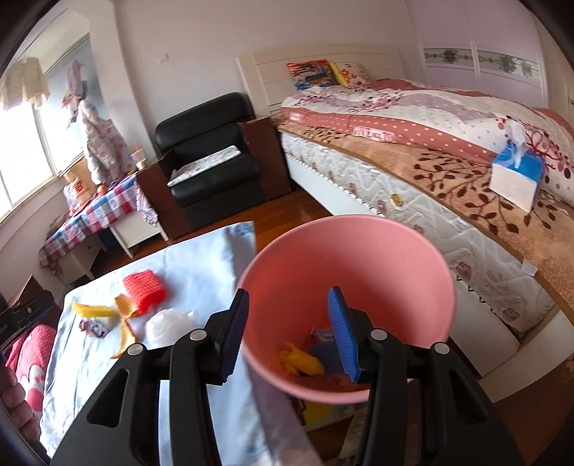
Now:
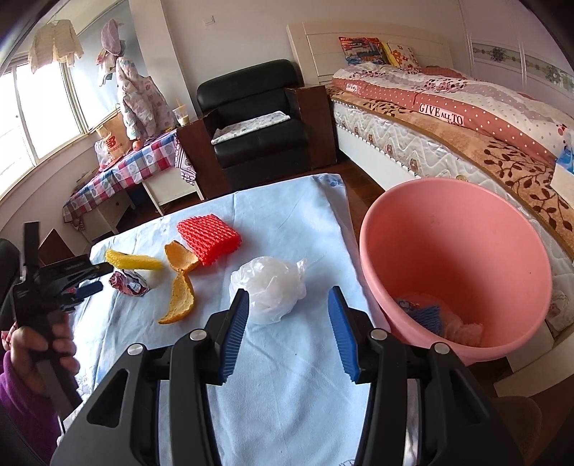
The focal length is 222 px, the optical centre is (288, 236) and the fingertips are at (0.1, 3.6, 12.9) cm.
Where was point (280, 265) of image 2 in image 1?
[176, 315]
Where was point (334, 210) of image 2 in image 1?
[236, 261]
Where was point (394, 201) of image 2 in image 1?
[290, 245]
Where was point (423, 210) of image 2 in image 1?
[326, 248]
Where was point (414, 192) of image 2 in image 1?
[314, 233]
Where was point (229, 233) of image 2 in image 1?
[156, 287]
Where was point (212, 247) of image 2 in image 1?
[144, 299]
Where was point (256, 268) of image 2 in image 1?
[159, 318]
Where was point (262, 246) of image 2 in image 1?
[182, 296]
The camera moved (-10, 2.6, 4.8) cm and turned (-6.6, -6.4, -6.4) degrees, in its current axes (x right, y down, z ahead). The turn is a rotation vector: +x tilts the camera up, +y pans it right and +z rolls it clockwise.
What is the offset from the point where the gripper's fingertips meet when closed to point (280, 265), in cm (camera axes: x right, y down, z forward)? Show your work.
Same point in image 1: (176, 315)
Lens distortion: too large to triangulate
Depth ≈ 18.4 cm
Right of the camera = (x - centre x) × depth / focal length = (280 - 288) × 18.4 / 222 = -0.7 cm
Down from the camera = (y - centre y) × depth / focal length = (265 - 236) × 18.4 / 222 = 2.4 cm
From the fingertips = (right, down, depth) - fingertips = (-0.7, 2.4, 18.4) - (0.1, 3.6, 12.9) = (-0.8, -1.2, 5.5) cm
Would closing now pinch that exact spot? no
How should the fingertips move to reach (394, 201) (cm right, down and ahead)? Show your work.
Same point in image 1: (290, 245)
Lens distortion: too large to triangulate
Depth ≈ 23.8 cm
Right of the camera ≈ 12.5 cm
Down from the camera ≈ -4.0 cm
From the fingertips = (right, down, depth) - fingertips = (12.5, -4.0, 23.8) - (0.1, 3.6, 12.9) = (12.4, -7.6, 10.9) cm
Would closing now pinch that exact spot? no
